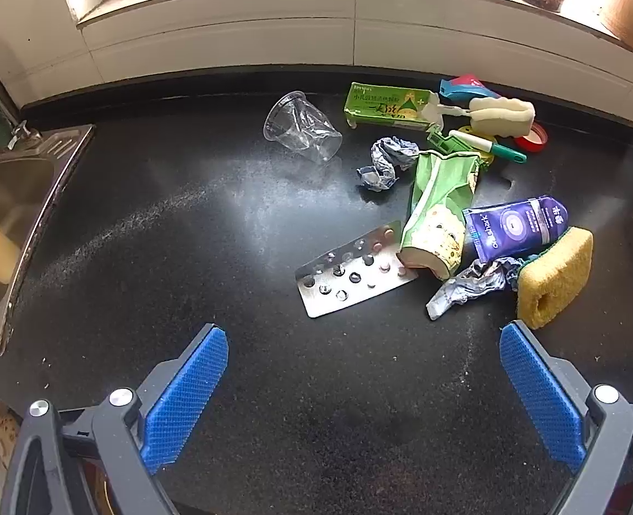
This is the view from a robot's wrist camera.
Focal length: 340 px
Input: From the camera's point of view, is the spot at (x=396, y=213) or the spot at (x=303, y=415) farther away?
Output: spot at (x=396, y=213)
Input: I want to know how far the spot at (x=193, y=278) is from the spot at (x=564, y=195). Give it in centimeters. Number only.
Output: 45.3
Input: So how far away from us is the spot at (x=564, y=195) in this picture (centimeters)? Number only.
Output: 34.2
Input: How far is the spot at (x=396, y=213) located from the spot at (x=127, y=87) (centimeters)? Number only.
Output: 49.2
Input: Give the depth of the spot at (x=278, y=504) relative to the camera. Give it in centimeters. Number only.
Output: 23.0
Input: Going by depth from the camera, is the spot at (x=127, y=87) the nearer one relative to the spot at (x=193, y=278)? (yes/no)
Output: No.
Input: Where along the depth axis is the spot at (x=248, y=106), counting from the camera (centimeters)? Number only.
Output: 44.3
